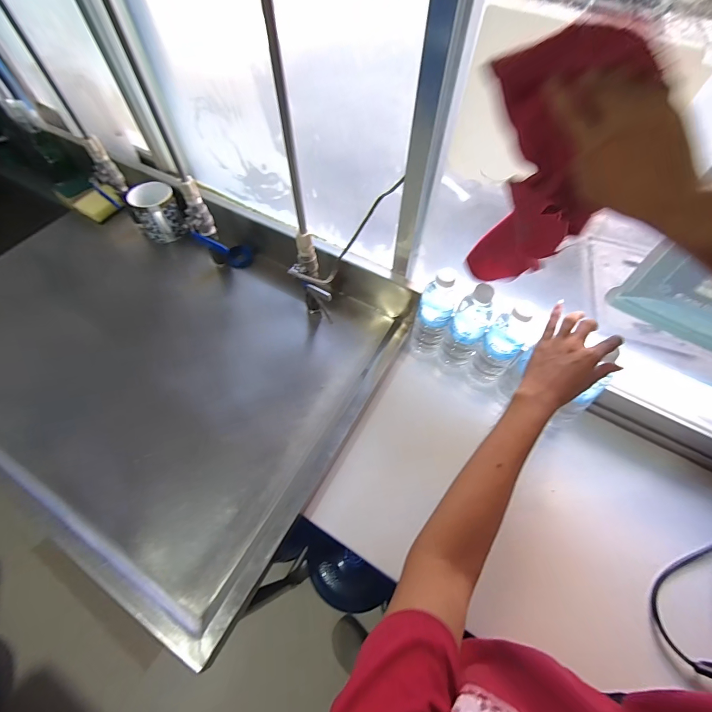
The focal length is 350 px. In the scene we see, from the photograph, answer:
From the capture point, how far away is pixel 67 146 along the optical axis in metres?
0.850

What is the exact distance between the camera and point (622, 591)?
19.90 inches

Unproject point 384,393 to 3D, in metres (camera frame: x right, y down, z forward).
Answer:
(0.054, 0.071, 0.664)

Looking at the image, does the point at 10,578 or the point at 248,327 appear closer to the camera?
the point at 248,327

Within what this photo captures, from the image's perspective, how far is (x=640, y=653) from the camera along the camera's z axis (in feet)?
1.523

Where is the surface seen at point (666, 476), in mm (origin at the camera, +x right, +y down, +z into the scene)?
(523, 203, 593)

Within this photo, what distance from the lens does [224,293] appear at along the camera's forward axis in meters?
0.756

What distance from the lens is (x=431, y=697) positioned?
240 millimetres

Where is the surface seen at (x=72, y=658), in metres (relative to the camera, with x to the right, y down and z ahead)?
(-0.847, 0.901, 1.050)

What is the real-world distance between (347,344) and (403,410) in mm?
172

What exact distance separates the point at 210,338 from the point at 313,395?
0.259 meters

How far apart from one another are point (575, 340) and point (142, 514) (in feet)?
2.201

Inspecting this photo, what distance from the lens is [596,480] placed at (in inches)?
23.19

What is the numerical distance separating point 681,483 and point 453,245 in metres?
0.551

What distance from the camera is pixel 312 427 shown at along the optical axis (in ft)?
1.969

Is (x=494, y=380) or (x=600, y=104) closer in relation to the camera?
(x=600, y=104)

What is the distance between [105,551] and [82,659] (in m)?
0.970

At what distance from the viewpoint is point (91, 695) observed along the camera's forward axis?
1014 mm

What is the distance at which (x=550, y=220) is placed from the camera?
36.3cm

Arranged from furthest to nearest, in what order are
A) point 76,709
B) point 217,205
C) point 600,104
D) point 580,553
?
point 76,709, point 217,205, point 580,553, point 600,104

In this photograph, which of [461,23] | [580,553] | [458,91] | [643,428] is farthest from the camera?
[643,428]

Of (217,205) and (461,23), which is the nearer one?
(461,23)

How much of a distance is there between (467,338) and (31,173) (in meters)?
1.247
